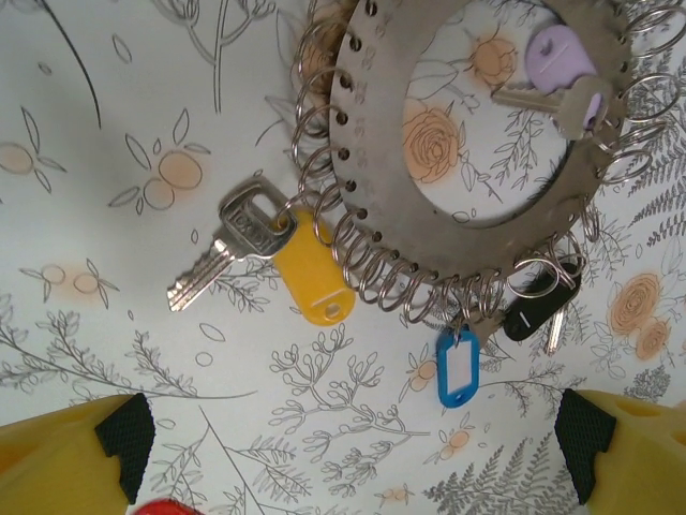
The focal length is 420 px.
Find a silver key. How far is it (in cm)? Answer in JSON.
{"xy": [249, 235], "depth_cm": 14.2}
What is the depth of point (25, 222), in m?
0.119
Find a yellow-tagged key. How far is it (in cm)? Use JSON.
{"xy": [311, 273], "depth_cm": 15.4}
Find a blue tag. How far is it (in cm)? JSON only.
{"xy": [453, 394], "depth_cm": 20.8}
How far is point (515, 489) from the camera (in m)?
0.265
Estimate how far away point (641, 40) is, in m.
0.177
